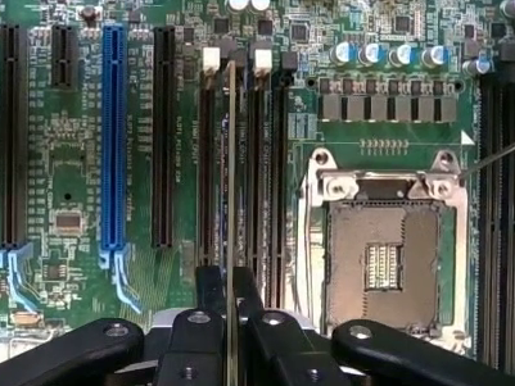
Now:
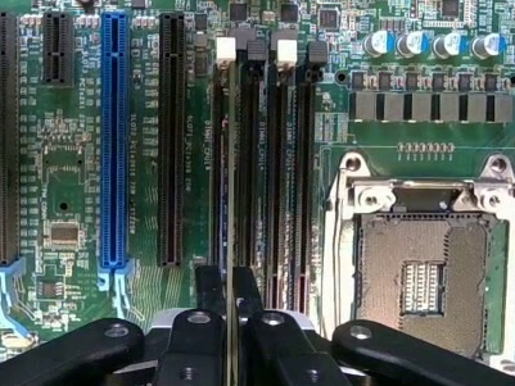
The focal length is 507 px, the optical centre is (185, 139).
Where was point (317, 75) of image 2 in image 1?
[290, 80]
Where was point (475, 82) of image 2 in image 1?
[425, 87]
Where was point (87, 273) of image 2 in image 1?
[88, 257]
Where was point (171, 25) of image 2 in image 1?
[164, 36]
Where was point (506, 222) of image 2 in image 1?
[454, 208]
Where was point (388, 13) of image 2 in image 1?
[350, 28]
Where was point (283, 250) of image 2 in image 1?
[261, 234]
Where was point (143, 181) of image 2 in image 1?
[138, 174]
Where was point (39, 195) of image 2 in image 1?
[45, 187]
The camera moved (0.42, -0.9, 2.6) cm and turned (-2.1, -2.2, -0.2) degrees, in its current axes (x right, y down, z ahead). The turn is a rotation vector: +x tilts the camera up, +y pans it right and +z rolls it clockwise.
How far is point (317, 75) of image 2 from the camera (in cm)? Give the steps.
In image 1: (290, 80)
Lens distortion: small
With the camera's turn undone = (290, 80) rotated by (2.1, 2.2, 0.2) degrees = (311, 61)
Parallax in y = 61 − 75 = -14 px
Pixels from centre = 61 − 139 = -78 px
Depth = (focal length × move down − pixels from centre × move ahead) / parallax = (507 × (-0.9) − (-78) × 2.6) / (-14) = (-456.3 − (-202.8)) / (-14) = -253.5 / (-14) = 18.1 cm
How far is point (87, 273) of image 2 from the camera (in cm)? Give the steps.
In image 1: (88, 257)
Lens distortion: small
With the camera's turn undone = (88, 257) rotated by (2.1, 2.2, 0.2) degrees = (108, 237)
Parallax in y = 237 − 273 = -36 px
Pixels from centre = 237 − 139 = 98 px
Depth = (focal length × move down − pixels from centre × move ahead) / parallax = (507 × (-0.9) − 98 × 2.6) / (-36) = (-456.3 − 254.8) / (-36) = -711.1 / (-36) = 19.8 cm
